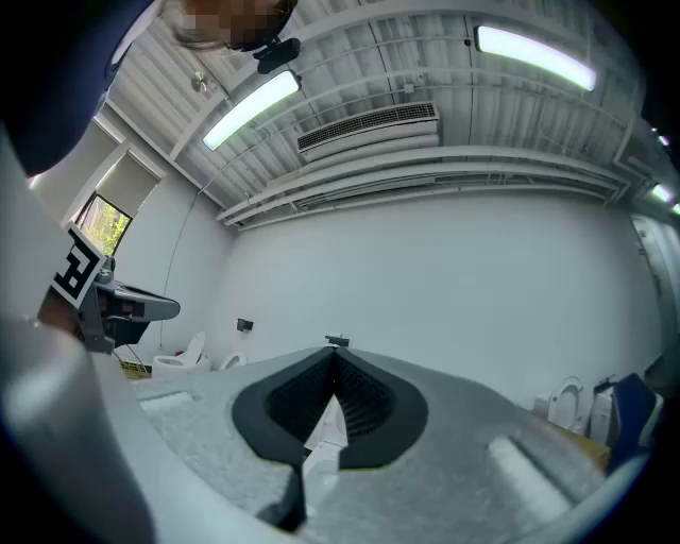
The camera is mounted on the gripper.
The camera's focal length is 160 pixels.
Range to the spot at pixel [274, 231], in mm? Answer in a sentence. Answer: Along the camera's viewing axis, the spot at pixel [274, 231] is 2179 mm out.
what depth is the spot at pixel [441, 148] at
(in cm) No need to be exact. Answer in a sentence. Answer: Relative to the camera, the spot at pixel [441, 148] sits at a depth of 98 cm.
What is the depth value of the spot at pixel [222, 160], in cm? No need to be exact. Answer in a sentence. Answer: The spot at pixel [222, 160] lies at roughly 159 cm from the camera.
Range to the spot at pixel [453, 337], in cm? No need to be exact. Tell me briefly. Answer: The depth of the spot at pixel [453, 337] is 92 cm.
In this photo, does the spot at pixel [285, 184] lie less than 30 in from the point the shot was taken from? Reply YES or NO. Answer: NO
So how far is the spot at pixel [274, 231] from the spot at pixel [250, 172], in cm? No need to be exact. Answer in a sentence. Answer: The spot at pixel [274, 231] and the spot at pixel [250, 172] sit about 87 cm from each other.
